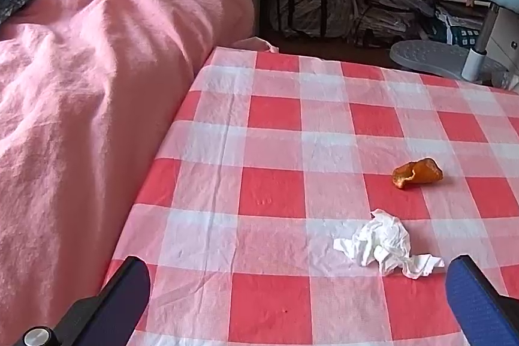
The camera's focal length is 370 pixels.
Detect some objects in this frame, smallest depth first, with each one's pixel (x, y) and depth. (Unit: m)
1. crumpled white tissue: [384, 240]; 0.271 m
2. brown orange peel: [426, 171]; 0.330 m

